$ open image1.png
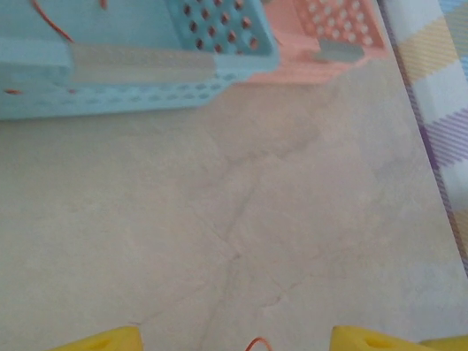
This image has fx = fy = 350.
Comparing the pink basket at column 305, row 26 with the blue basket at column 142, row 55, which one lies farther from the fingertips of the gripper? pink basket
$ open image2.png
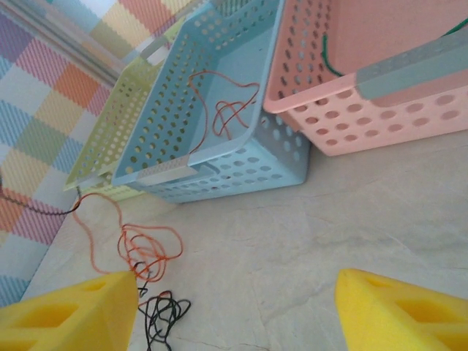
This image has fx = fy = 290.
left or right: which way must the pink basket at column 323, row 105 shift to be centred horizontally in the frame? left
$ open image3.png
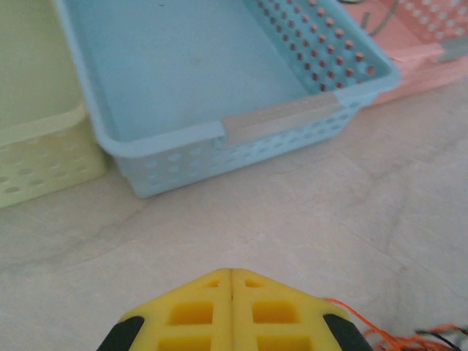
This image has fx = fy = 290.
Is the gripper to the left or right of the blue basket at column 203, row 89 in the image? right
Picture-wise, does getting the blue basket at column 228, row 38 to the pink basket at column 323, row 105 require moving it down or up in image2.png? down
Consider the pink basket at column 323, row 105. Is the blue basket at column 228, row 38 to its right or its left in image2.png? left
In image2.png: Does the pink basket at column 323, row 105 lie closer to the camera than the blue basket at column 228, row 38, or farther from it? closer
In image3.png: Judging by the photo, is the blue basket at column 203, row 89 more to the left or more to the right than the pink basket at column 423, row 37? left
